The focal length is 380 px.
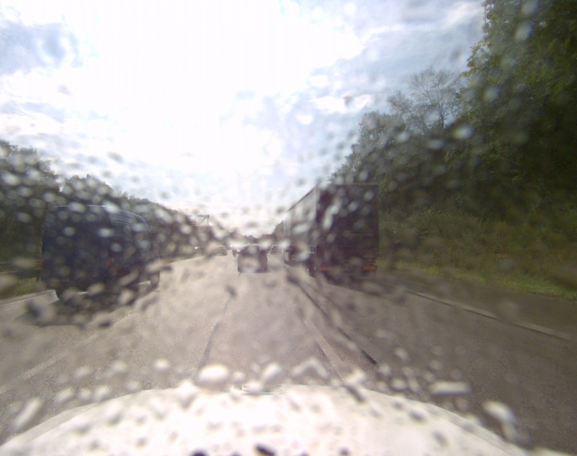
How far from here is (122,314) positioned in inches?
311

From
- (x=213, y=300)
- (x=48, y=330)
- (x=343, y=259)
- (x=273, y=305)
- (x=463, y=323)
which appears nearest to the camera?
(x=48, y=330)

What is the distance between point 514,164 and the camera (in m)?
24.6

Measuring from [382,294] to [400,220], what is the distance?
21.1 meters

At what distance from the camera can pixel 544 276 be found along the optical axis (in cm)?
1558

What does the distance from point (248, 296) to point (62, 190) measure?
77.5 m

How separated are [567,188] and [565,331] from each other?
17698mm

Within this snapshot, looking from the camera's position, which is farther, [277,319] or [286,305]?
[286,305]

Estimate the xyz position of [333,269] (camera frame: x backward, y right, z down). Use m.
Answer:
(-15.44, 1.69, 1.68)

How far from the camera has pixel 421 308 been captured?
9.01 metres

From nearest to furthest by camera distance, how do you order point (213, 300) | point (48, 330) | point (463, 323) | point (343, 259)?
1. point (48, 330)
2. point (463, 323)
3. point (213, 300)
4. point (343, 259)

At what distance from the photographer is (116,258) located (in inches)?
380

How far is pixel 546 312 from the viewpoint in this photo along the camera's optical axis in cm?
858

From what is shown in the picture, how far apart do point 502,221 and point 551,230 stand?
3.58 m

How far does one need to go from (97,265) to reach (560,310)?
1048 centimetres

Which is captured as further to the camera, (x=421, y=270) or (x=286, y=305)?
(x=421, y=270)

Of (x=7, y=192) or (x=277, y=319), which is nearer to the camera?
(x=277, y=319)

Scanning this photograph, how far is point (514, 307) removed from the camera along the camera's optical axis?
8.95m

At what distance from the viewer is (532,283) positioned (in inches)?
579

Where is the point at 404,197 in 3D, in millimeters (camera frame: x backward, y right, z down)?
(-42584, 12171, -3132)

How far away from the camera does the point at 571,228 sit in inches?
677

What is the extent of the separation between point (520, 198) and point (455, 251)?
471cm

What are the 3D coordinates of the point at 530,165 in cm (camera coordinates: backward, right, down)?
(-2297, 1331, -339)
